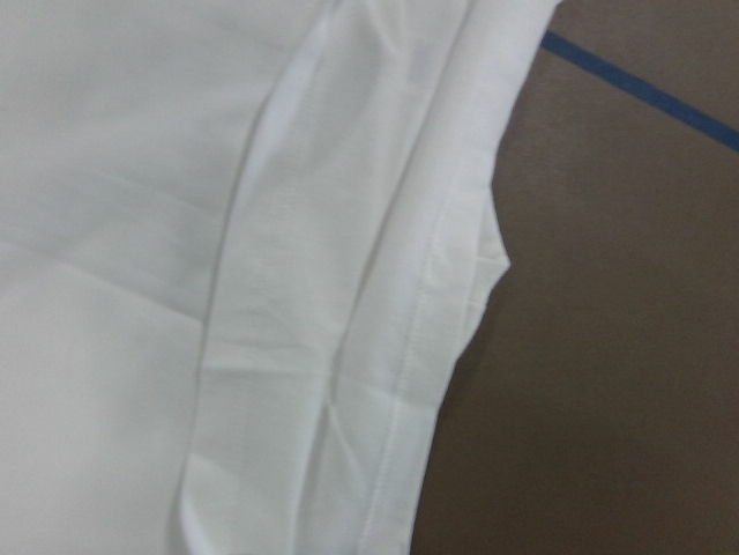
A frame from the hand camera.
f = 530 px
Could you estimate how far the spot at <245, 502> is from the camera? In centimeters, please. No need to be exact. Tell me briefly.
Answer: Estimated at 21 centimeters.
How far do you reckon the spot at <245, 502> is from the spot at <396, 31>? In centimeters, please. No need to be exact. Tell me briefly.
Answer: Looks like 21 centimeters.
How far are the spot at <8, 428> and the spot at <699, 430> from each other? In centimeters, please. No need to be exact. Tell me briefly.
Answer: Looks like 29 centimeters.
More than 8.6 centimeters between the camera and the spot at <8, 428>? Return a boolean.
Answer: True
